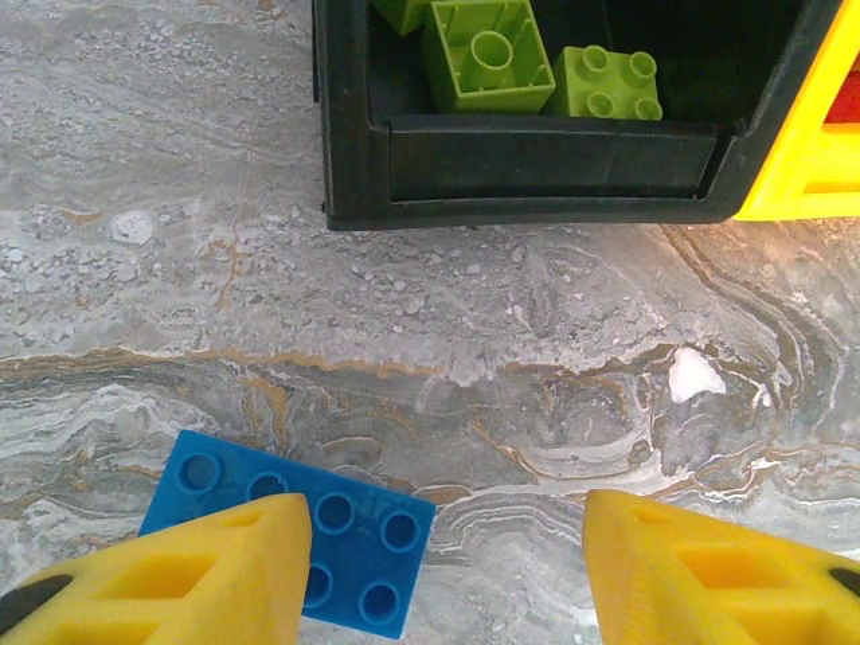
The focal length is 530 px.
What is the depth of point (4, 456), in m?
0.129
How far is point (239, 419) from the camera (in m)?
0.143
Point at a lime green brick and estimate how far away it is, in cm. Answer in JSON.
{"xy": [485, 54], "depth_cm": 16.2}
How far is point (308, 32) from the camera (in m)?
0.172
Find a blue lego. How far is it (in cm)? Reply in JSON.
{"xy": [371, 530], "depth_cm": 12.4}
